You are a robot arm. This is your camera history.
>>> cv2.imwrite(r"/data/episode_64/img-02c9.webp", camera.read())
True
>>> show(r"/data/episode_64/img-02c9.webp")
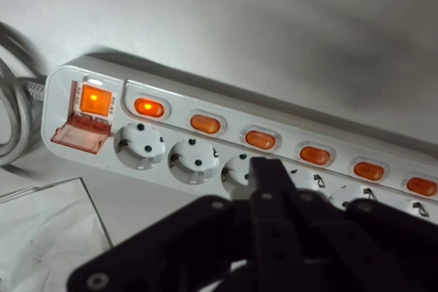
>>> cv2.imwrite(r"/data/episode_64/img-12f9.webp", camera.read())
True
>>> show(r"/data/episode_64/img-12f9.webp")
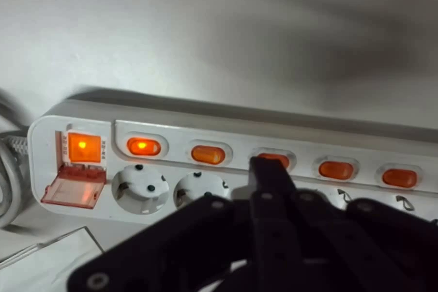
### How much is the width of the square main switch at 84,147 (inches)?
0.9 inches.

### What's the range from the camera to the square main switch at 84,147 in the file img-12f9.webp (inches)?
9.2 inches.

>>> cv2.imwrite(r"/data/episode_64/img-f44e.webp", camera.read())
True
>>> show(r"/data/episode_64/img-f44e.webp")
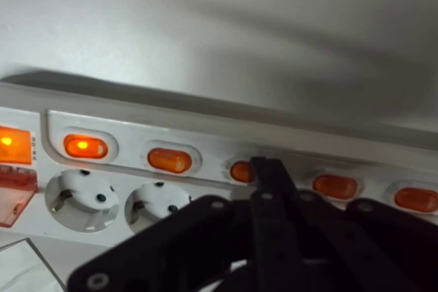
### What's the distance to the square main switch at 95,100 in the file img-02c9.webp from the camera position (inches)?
10.2 inches.

